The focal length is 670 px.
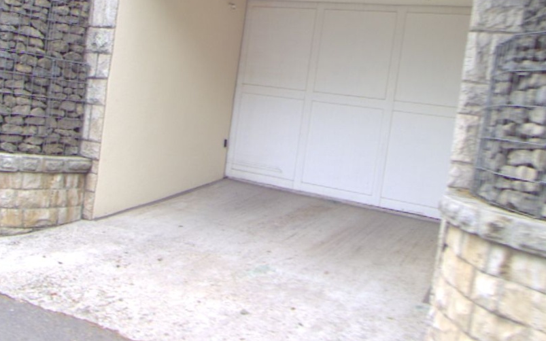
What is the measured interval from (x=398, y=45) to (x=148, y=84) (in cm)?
310

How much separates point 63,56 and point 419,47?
165 inches

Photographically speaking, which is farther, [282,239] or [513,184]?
[282,239]

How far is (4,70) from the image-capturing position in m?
6.70

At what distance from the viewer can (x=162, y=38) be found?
7984mm

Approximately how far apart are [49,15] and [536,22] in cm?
493

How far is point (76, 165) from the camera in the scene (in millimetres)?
7186

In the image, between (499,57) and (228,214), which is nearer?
(499,57)

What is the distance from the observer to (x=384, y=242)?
23.8 ft

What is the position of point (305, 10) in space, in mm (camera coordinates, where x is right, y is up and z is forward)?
(430, 2069, 8984)

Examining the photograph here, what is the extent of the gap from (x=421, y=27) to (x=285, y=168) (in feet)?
8.21

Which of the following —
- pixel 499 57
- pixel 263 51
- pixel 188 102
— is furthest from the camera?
pixel 263 51

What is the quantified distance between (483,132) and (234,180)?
190 inches

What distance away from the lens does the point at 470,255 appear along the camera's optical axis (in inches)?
158

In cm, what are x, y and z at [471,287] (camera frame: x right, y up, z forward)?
(115, -65, 395)

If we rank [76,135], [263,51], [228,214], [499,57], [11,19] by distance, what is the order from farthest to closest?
[263,51]
[228,214]
[76,135]
[11,19]
[499,57]

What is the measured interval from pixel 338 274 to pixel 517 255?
2649 millimetres

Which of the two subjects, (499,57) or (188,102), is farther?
(188,102)

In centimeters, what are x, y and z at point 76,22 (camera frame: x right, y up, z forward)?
(-218, 157, 732)

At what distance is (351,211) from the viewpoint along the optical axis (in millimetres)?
8434

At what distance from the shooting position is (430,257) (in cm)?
682

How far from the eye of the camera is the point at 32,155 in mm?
7012

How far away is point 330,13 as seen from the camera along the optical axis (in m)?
8.79
